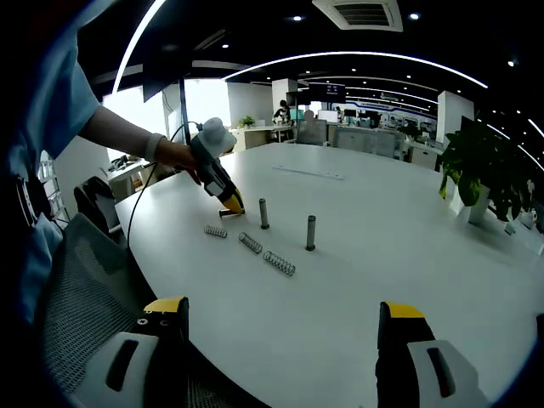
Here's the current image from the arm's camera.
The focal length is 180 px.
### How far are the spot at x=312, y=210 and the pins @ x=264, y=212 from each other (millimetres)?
122 millimetres.

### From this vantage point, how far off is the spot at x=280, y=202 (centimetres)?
44 centimetres.

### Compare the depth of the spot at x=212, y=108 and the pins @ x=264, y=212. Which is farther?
The spot at x=212, y=108.

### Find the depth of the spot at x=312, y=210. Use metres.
0.40 metres.

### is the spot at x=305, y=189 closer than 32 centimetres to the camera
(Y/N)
N.

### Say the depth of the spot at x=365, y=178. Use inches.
23 inches.

